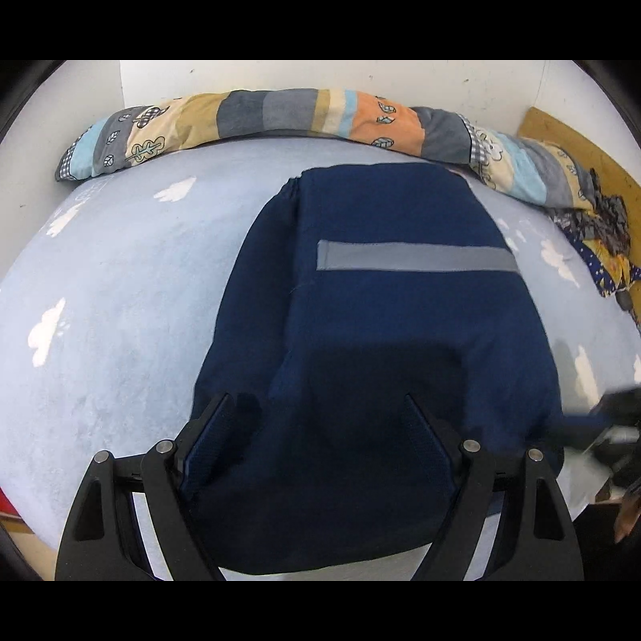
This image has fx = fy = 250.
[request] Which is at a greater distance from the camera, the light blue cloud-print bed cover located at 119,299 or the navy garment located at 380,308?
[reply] the light blue cloud-print bed cover
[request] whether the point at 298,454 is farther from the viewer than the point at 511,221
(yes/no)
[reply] no
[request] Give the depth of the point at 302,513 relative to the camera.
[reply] 10.0 centimeters
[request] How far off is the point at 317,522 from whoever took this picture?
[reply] 9.8 centimeters
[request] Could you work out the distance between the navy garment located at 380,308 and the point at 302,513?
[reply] 13.0 centimeters
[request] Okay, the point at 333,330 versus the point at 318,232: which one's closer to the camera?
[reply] the point at 333,330
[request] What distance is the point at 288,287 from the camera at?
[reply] 17.3 centimeters
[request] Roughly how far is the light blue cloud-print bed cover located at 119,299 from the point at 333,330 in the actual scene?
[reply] 23.9 centimeters
